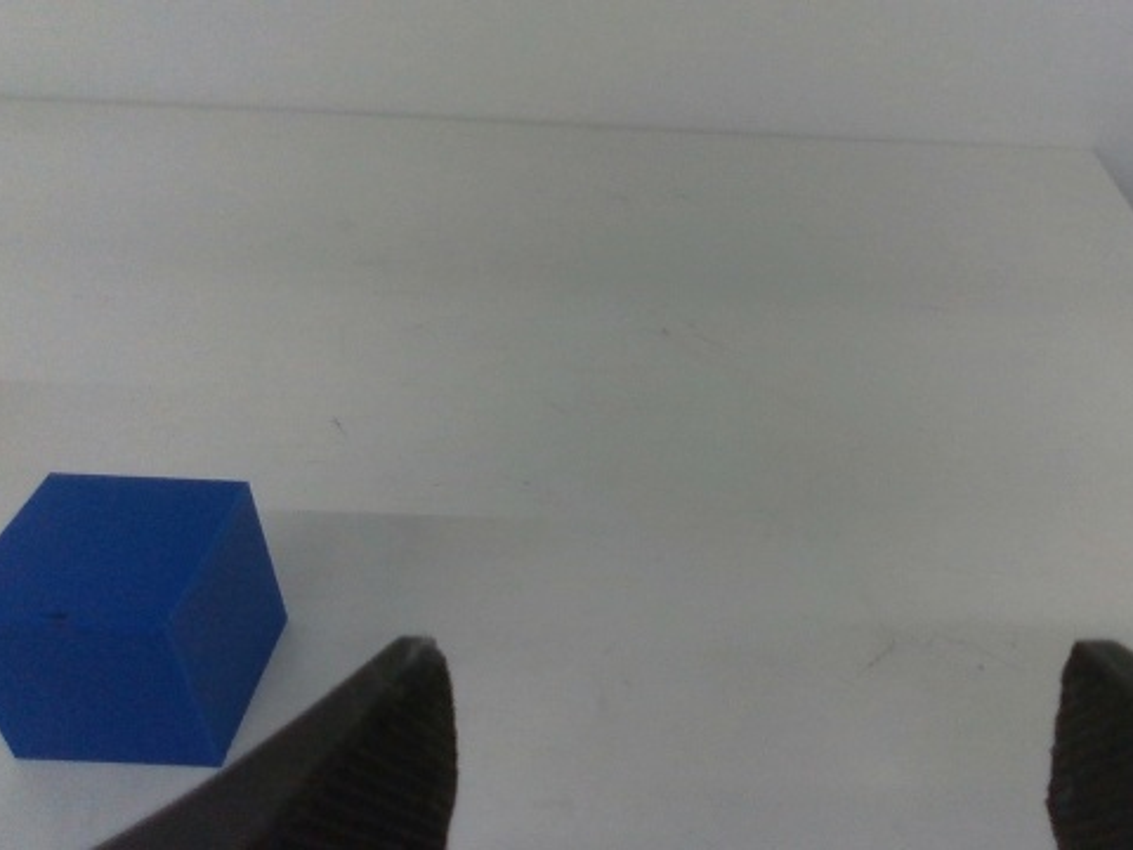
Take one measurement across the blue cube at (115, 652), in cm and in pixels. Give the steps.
Physical span ≈ 7.0 cm
Edge pixels: (111, 760), (123, 477)
Span in pixels = √((123 - 111)² + (760 - 477)²) = 283 px
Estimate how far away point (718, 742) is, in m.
0.28
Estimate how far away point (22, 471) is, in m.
0.35
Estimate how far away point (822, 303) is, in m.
0.47
